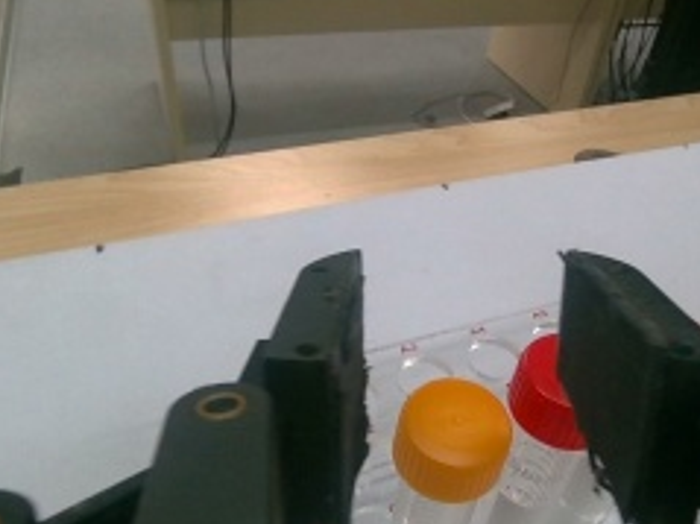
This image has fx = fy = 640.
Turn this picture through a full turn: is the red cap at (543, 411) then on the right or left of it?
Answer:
right
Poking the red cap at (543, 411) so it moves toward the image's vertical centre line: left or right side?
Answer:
right
